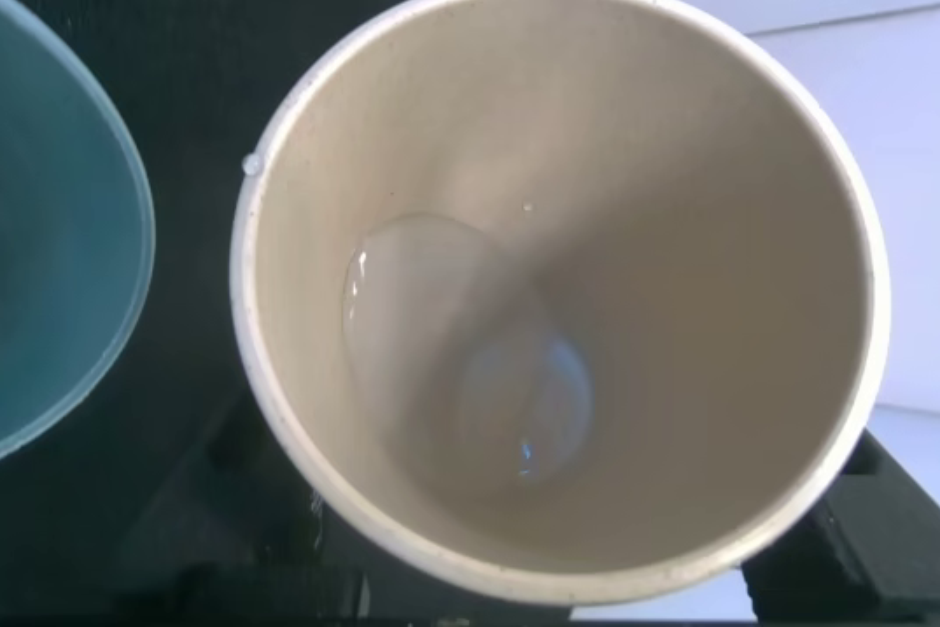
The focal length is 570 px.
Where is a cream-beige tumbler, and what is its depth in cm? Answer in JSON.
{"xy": [562, 296], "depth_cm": 13.2}
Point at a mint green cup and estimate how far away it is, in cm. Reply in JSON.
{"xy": [11, 242], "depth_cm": 12.4}
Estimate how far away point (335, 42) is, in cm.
26.6
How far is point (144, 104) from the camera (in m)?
0.196
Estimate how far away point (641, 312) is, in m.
0.117
